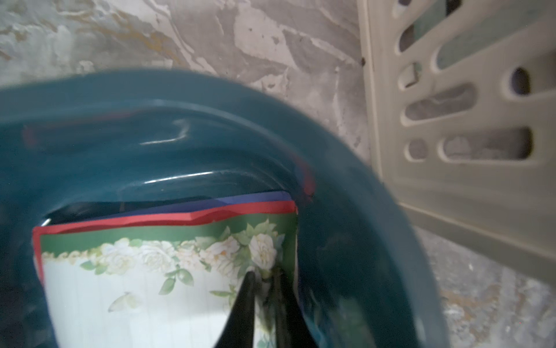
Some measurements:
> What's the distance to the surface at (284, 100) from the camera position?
around 9.5 centimetres
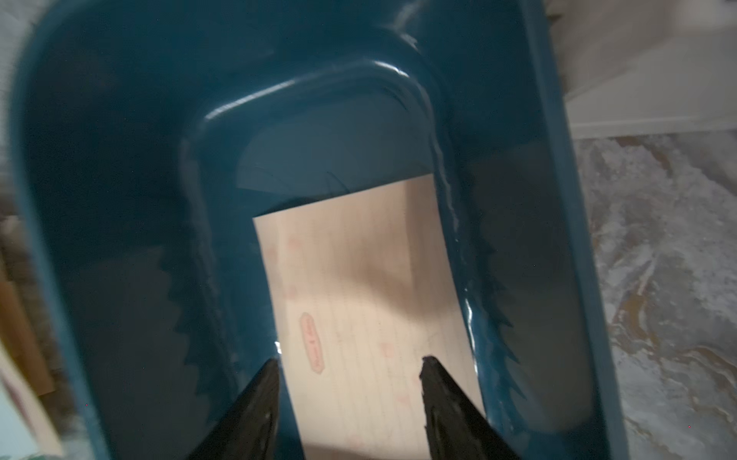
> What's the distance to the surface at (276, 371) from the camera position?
around 9.0 centimetres
